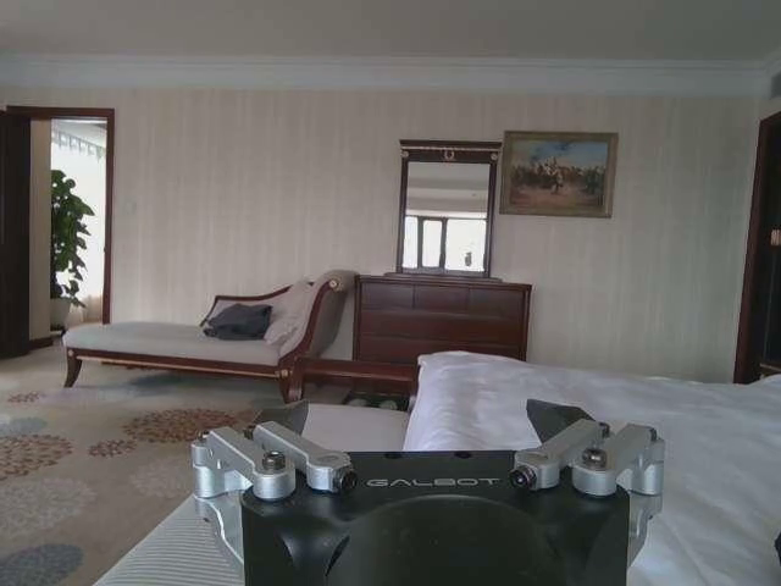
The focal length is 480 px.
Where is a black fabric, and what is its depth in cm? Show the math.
Pixel: (239, 322)
Opposite edges: (208, 320), (269, 323)
Size in pixels = √((269 - 208)² + (323 - 320)²) = 61 px
Real size ≈ 42.4 cm
Distance from the camera = focal length × real size / size in pixels = 480 × 42.4 / 61 = 333.6 cm
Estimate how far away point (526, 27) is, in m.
3.03
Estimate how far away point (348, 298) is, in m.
3.55
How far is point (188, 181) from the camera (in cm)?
384.2
